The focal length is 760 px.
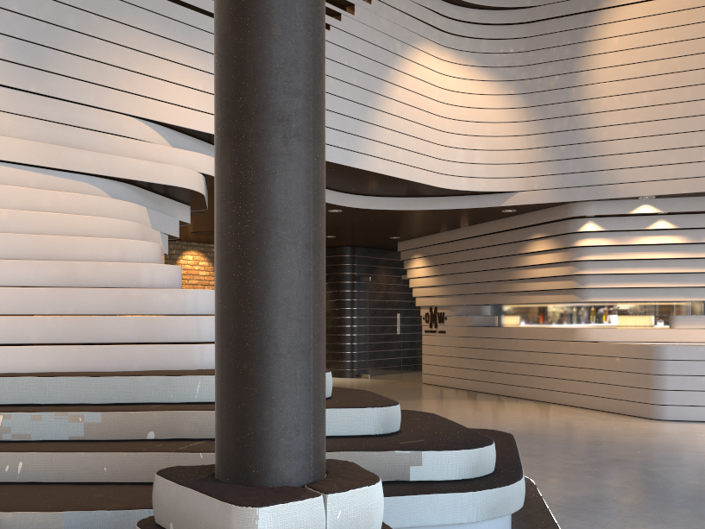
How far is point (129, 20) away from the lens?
6226 mm

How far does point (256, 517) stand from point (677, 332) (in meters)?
9.36

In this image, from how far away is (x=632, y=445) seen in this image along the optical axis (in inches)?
290

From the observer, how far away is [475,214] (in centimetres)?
1104

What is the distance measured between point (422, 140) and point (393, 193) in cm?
100

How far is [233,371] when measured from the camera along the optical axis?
2.40 m

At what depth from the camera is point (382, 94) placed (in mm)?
8912

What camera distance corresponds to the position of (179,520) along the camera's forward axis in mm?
2345

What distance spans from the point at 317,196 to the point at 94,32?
4.24 m

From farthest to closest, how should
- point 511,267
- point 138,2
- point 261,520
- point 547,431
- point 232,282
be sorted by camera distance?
1. point 511,267
2. point 547,431
3. point 138,2
4. point 232,282
5. point 261,520

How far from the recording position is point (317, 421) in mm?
2458

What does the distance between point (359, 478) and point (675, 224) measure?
8.46 metres

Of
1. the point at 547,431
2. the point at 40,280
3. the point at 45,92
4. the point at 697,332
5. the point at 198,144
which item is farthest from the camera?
the point at 697,332

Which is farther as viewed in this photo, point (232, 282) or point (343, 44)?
point (343, 44)

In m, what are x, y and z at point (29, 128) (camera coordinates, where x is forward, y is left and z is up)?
(5.50, 2.34, 0.99)

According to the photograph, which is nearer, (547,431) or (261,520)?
(261,520)

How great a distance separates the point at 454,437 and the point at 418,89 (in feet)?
19.7

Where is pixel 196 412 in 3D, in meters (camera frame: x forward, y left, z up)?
(4.16, 0.87, -0.82)

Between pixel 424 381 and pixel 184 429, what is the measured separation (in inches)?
406

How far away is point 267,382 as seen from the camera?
2.37 m

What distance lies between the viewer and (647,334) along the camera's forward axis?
407 inches

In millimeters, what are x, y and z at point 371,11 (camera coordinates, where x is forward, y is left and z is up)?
(8860, -205, 2836)

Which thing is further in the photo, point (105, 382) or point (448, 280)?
point (448, 280)
